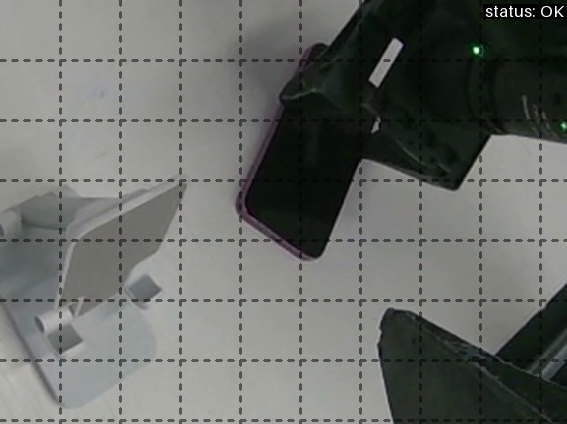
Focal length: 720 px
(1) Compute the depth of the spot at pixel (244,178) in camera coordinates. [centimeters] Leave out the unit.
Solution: 46.7
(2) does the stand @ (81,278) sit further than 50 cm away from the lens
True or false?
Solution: False
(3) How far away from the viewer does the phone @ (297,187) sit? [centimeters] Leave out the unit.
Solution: 48.3
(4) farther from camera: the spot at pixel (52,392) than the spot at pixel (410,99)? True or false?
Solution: False
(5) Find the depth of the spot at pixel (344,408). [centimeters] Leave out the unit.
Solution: 47.6
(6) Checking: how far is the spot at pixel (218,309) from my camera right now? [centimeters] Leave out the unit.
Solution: 43.4
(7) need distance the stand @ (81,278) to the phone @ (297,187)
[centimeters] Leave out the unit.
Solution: 20.7
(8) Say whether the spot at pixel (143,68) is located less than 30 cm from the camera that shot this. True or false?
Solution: False
